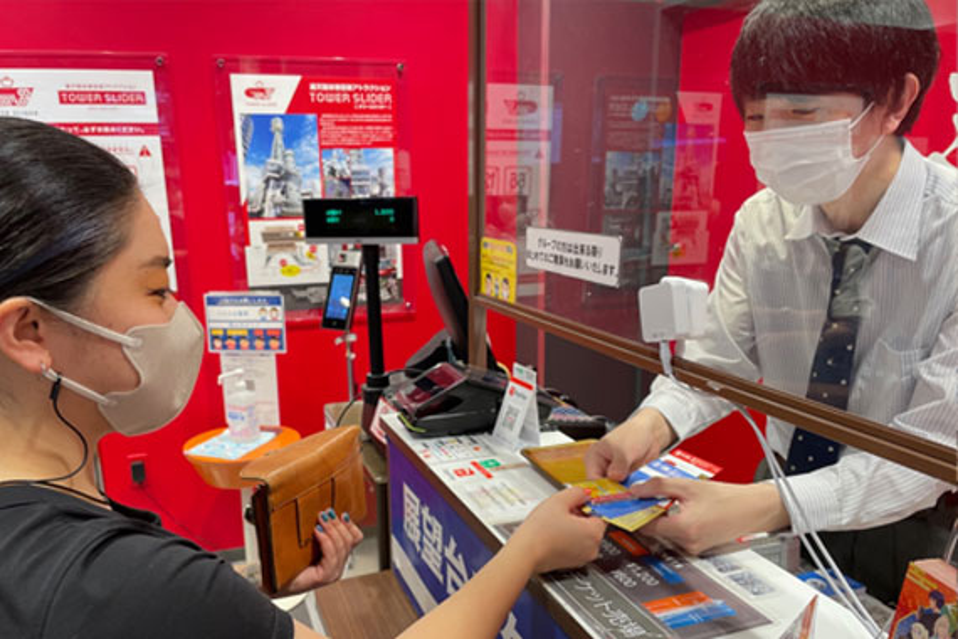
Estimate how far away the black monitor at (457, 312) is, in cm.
189.0
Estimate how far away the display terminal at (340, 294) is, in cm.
255.7
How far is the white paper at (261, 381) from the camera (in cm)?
292.2
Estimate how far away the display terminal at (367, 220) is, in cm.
218.6
